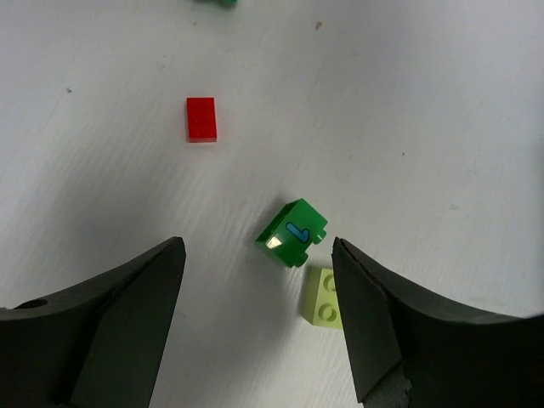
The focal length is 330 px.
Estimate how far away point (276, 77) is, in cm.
20.6
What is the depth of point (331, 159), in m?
0.209
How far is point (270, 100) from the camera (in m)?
0.204
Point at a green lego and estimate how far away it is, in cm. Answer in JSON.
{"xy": [297, 227], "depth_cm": 17.1}
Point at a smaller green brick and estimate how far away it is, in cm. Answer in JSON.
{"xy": [320, 309], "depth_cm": 18.4}
